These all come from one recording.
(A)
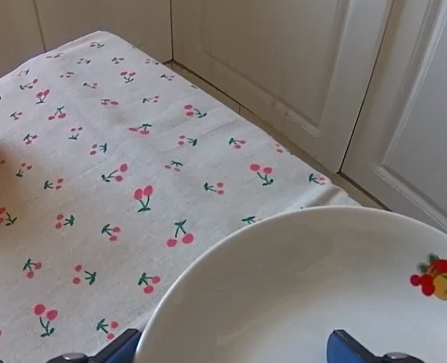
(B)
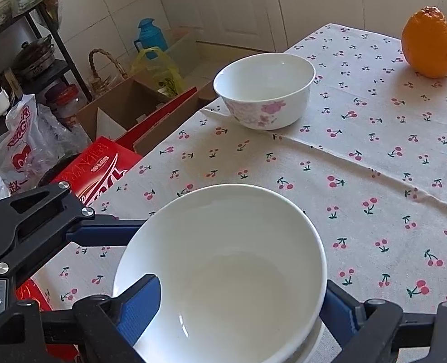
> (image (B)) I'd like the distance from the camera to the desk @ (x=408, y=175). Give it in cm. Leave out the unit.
27.9
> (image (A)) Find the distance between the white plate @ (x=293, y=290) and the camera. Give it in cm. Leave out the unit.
15.8
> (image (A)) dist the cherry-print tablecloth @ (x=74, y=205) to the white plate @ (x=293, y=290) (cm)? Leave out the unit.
13.4
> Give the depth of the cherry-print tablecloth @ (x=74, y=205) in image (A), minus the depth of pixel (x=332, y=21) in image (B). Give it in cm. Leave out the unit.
-89.8
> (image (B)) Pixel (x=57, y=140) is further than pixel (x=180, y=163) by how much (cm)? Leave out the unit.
74.0
